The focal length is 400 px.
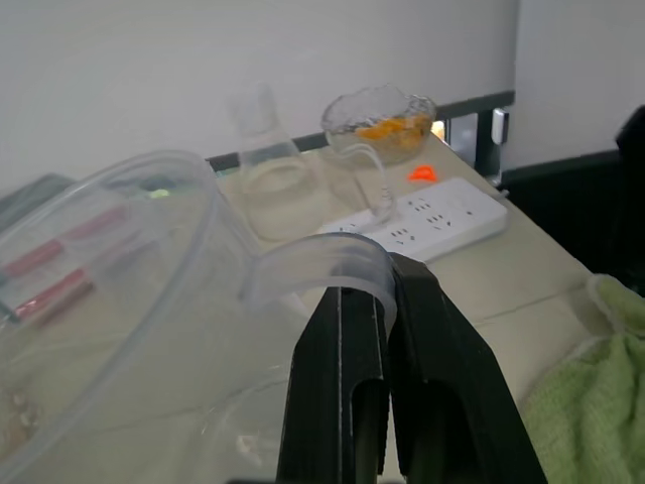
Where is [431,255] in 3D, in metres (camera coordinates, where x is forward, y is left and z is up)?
(0.396, -0.113, -0.013)

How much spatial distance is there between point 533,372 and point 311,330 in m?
0.277

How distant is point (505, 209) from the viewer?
1.329 feet

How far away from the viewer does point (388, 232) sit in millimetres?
410

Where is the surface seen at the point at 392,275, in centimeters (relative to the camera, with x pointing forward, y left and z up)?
(7.9, -1.5, -0.7)

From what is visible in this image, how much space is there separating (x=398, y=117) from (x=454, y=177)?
138mm

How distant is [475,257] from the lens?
390 mm

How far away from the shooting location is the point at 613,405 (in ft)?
0.765

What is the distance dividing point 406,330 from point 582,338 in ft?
0.992

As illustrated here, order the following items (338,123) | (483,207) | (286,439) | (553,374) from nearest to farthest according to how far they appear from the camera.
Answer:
(286,439) → (553,374) → (483,207) → (338,123)

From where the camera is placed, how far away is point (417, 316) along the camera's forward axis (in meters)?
0.068

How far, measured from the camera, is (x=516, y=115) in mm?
788

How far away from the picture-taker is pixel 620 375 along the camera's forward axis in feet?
0.799

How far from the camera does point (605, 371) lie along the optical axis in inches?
9.81

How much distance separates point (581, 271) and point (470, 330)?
0.356 m

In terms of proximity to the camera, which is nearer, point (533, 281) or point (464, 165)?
point (533, 281)

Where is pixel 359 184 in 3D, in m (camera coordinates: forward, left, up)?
(0.498, -0.051, 0.073)

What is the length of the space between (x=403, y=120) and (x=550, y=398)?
40.5 cm

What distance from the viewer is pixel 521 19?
0.680 meters

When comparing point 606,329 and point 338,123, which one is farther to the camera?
point 338,123

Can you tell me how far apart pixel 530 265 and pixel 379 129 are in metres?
0.279

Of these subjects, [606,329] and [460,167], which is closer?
[606,329]

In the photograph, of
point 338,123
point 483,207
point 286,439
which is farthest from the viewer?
point 338,123
